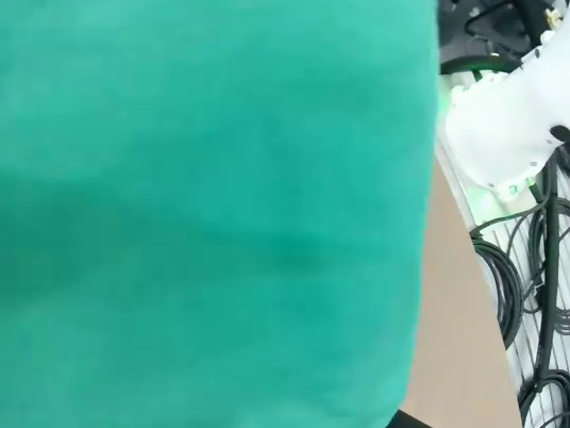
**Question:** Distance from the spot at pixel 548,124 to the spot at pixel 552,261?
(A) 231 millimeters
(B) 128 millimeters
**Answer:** (A) 231 millimeters

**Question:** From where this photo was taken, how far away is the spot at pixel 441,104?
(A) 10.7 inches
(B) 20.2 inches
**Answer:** (B) 20.2 inches

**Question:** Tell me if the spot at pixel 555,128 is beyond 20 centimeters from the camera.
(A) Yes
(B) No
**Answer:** (A) Yes

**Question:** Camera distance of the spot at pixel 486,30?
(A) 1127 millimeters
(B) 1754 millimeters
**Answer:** (B) 1754 millimeters

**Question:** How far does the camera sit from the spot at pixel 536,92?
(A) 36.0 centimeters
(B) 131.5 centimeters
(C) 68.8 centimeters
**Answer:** (A) 36.0 centimeters

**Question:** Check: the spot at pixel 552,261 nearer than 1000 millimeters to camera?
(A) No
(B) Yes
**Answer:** (B) Yes

